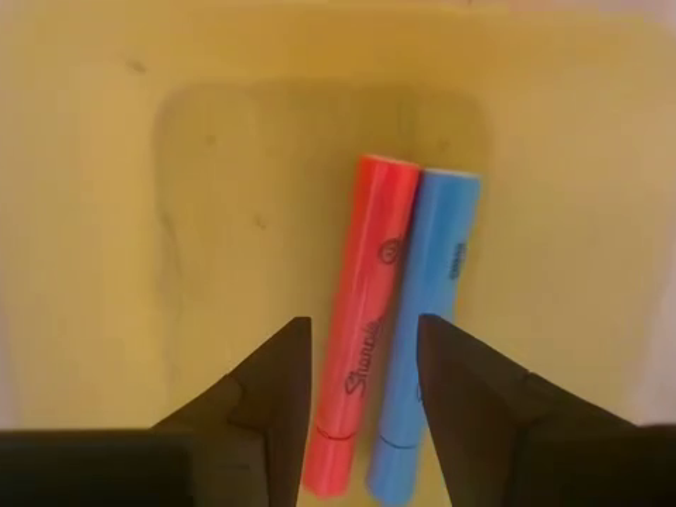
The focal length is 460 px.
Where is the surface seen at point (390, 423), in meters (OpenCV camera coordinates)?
(0.018, 0.059, 0.159)

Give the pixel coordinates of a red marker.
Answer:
(361, 323)

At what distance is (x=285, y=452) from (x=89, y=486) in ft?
0.123

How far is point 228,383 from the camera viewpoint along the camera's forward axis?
0.070 m

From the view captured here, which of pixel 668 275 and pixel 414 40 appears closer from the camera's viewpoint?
pixel 414 40

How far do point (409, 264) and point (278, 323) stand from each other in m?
0.051

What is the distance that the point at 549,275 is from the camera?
6.40 inches

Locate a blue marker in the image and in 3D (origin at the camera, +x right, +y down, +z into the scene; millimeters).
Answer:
(431,261), at (29, 2, 143)

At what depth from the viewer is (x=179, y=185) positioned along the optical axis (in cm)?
14.8

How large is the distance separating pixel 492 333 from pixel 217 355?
0.100m

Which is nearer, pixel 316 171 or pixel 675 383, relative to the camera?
pixel 316 171

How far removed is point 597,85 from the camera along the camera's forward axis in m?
0.145

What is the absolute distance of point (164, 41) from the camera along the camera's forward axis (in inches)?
5.36

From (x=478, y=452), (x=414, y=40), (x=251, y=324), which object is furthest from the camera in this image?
(x=251, y=324)

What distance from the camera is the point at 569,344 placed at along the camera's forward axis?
171 mm

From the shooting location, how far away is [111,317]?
0.524ft

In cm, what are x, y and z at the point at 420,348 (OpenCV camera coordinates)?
(1.9, 2.1, 10.4)

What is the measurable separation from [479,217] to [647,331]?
80 millimetres

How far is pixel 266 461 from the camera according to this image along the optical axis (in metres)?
0.056
